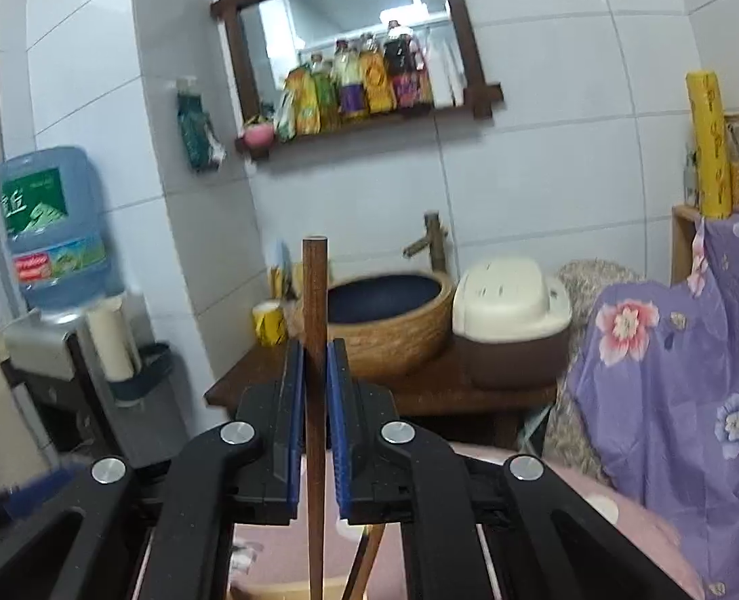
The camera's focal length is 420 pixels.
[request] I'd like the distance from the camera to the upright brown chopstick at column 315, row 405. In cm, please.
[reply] 12.1
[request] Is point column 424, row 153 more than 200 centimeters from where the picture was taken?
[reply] no
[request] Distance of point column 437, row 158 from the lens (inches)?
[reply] 42.5
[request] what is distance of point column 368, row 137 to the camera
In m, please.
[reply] 1.095
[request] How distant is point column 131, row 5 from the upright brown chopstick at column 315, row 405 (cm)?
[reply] 106.1
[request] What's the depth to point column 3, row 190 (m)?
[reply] 0.651
